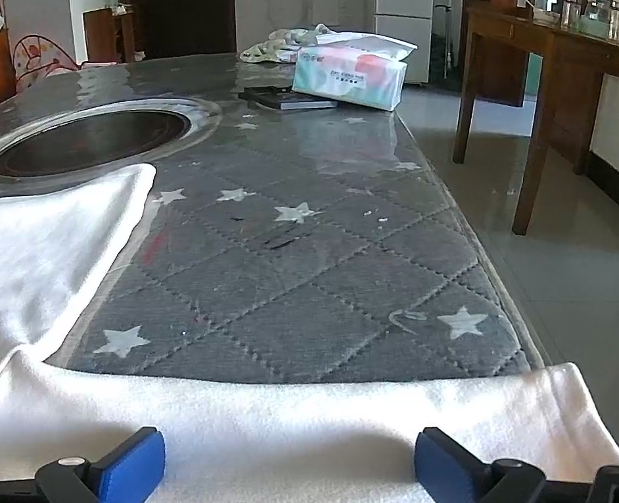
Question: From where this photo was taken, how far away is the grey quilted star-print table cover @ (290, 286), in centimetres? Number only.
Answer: 24.3

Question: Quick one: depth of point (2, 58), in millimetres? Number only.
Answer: 3014

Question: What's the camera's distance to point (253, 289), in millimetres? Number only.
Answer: 241

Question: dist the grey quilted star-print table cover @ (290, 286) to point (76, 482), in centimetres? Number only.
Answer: 17.3

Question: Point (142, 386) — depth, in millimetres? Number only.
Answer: 164

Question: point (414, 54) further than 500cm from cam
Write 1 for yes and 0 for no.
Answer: 0

